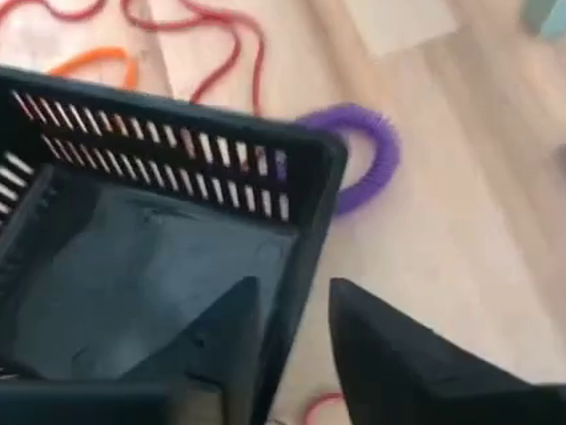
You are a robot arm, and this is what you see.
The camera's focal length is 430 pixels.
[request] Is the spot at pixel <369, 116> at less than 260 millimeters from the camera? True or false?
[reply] true
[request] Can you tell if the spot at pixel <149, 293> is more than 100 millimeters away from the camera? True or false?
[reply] true
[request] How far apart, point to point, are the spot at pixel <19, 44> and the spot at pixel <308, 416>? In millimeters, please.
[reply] about 240 millimeters
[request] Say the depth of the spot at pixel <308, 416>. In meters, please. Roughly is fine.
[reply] about 0.15 meters
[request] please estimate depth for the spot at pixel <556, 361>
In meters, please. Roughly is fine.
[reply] about 0.15 meters
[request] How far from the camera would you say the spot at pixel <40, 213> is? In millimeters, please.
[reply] about 191 millimeters
